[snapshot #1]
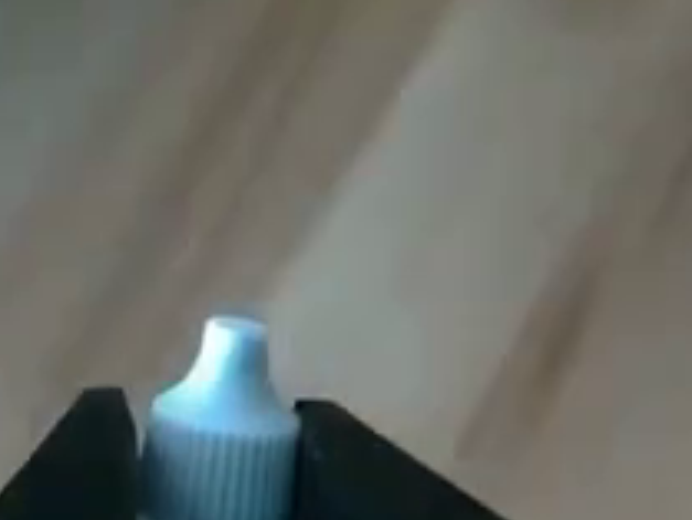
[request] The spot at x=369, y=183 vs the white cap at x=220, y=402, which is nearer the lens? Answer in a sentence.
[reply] The white cap at x=220, y=402 sits closer.
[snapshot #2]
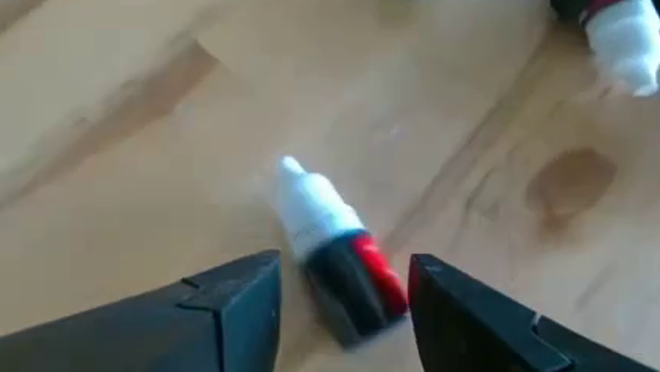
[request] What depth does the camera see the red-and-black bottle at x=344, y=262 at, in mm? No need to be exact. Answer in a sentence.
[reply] It's roughly 127 millimetres from the lens.
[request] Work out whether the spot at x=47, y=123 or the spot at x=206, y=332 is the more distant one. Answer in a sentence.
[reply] The spot at x=47, y=123 lies farther out.
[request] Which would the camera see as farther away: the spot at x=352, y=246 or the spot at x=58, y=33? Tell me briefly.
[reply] Looks like the spot at x=58, y=33.
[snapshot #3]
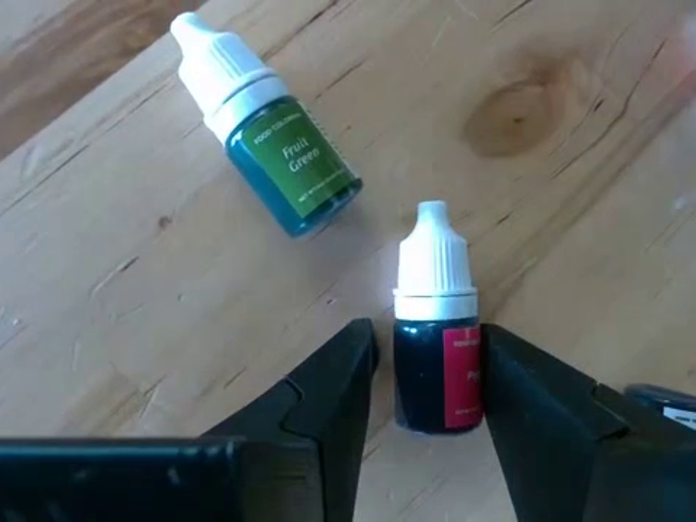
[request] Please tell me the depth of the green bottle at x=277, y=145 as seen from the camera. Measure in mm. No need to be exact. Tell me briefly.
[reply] 86 millimetres.
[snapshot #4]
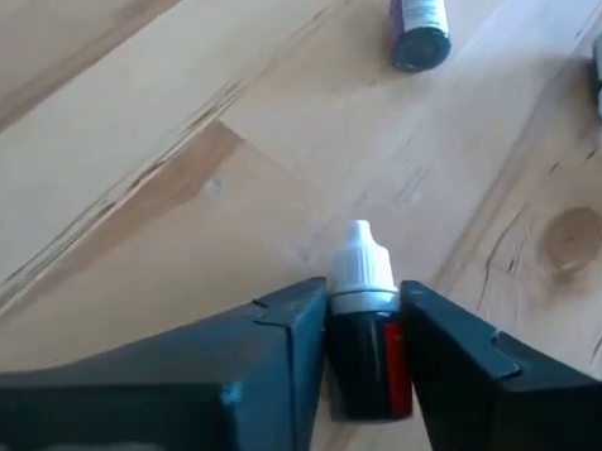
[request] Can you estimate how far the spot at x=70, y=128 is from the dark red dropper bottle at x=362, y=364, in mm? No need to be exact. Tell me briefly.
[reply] About 110 millimetres apart.
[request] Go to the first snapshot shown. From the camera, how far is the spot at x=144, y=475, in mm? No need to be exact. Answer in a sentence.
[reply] It's 89 millimetres away.
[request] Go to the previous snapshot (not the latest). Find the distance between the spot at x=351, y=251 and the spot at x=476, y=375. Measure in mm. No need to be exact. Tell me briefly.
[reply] approx 36 millimetres
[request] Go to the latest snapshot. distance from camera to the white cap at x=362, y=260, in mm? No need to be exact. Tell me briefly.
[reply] Around 99 millimetres.
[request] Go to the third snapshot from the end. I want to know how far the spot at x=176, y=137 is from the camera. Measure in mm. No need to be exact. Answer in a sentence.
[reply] The camera is 148 millimetres from the spot at x=176, y=137.
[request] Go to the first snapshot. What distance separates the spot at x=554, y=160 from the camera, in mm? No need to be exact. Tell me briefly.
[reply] Somewhere near 222 millimetres.
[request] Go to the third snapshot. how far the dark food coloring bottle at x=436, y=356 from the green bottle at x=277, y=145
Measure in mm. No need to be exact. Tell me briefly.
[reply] Just about 49 millimetres.
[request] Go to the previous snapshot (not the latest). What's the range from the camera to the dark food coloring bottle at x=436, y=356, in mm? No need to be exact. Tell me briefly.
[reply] 87 millimetres, roughly.
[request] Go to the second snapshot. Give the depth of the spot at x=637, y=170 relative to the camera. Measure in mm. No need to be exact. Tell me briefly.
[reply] Around 155 millimetres.
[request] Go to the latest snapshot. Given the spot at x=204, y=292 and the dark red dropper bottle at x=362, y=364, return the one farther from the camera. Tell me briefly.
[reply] Farther: the spot at x=204, y=292
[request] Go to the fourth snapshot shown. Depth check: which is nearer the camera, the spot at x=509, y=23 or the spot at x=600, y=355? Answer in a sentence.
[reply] That's the spot at x=600, y=355.
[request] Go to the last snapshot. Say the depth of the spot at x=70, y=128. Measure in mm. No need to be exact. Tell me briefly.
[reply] 129 millimetres, roughly.
